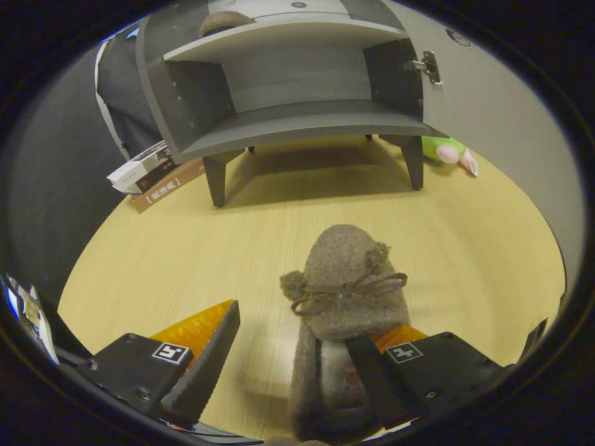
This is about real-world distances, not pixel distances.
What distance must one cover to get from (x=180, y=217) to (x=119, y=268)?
17.2cm

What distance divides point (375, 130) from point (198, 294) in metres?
0.316

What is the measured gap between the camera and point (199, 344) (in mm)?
76

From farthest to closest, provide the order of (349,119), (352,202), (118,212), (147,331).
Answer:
1. (118,212)
2. (352,202)
3. (349,119)
4. (147,331)

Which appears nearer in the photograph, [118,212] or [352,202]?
[352,202]

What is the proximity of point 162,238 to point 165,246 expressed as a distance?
32 millimetres

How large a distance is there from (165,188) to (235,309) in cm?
43.0

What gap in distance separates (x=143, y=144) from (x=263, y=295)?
902 mm

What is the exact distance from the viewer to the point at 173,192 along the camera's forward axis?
16.67 inches

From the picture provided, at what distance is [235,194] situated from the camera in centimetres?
36.6

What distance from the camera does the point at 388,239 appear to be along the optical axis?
22.7 cm

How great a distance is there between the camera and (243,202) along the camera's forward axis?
1.113 ft

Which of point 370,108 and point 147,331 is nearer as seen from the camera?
point 147,331

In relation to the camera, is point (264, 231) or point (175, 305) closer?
point (175, 305)

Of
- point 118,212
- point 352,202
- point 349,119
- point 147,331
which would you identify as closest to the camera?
point 147,331

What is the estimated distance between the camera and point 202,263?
0.781 ft

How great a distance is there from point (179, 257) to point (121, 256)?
168mm

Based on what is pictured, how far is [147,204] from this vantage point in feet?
1.266

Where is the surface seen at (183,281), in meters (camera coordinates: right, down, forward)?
(-0.145, 0.087, 0.216)

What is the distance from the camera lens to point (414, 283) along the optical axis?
0.569 feet

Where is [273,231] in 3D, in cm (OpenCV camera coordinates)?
(-3.2, 1.3, 27.1)

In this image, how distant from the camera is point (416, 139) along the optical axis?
0.238 metres

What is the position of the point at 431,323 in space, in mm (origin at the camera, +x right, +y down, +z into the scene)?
(131, 109, 133)
